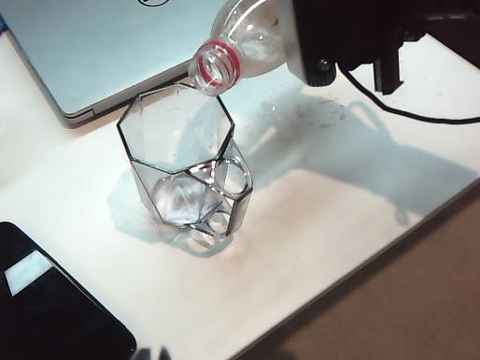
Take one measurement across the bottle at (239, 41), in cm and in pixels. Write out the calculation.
Actual size ≈ 5.0 cm
Opposite edges: (223, 6), (254, 74)
Apparent size = √((254 - 223)² + (74 - 6)²) = 75 px
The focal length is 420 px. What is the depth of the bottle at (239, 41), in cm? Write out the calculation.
Depth = focal length · actual size / apparent size = 420 · 5.0 / 75 = 28.0 cm
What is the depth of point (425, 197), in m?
0.377
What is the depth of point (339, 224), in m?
0.365
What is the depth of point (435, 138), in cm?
41.0
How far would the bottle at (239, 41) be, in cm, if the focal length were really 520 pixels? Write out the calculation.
Depth = focal length · actual size / apparent size = 520 · 5.0 / 75 = 34.7 cm
